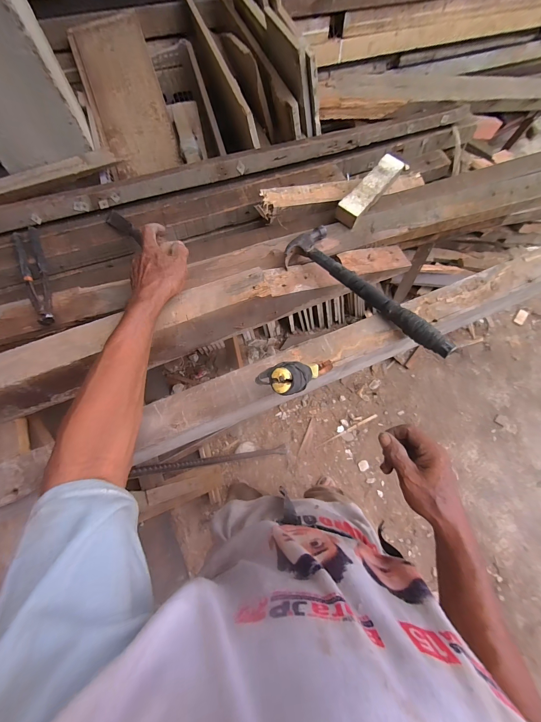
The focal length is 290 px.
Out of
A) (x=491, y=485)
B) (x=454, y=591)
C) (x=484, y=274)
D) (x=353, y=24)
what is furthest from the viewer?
(x=491, y=485)

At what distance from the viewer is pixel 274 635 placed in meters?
0.20

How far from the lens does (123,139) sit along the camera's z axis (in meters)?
0.72

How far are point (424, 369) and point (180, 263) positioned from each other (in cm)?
139.4

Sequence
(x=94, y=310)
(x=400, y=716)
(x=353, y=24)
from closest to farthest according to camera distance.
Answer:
(x=400, y=716) → (x=94, y=310) → (x=353, y=24)

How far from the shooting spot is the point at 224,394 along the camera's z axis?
422 millimetres

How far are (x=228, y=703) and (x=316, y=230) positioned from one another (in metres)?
0.59

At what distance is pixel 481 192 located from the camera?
0.60m

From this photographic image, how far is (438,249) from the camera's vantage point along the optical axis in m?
1.41

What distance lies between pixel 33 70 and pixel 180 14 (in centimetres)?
47.0

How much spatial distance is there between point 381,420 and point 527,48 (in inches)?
65.40

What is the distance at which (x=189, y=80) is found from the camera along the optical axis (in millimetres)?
801

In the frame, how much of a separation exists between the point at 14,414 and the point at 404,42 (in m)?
1.61

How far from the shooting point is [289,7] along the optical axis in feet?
2.77

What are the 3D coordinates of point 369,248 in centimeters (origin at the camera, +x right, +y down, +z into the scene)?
(20.3, -23.1, 58.8)

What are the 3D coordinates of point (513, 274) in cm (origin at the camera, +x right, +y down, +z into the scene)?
(40.2, -14.4, 47.4)

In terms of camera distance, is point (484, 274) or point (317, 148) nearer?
point (484, 274)

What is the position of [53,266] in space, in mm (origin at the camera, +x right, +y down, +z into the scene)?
(-419, -183, 555)

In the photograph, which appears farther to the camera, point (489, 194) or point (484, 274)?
point (489, 194)

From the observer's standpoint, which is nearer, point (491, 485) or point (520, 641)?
point (520, 641)

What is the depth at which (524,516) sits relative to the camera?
1198mm

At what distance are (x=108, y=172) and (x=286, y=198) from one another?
470 mm

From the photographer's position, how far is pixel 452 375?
58.49 inches
